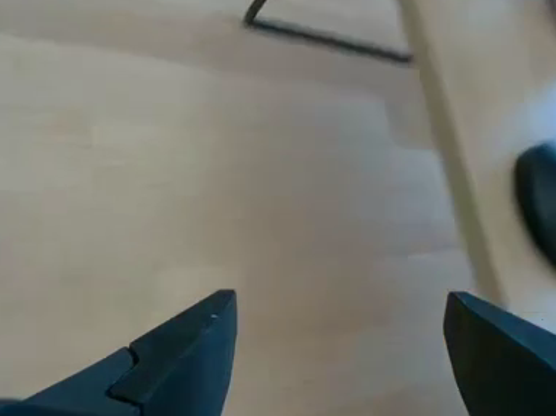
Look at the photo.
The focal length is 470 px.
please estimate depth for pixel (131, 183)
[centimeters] about 27.7 centimeters
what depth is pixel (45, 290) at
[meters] about 0.236 meters
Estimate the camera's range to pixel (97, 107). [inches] about 11.1 inches
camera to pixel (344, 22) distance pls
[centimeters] about 42.2 centimeters
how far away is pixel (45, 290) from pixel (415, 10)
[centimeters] about 22.3 centimeters
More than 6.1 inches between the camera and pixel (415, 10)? yep
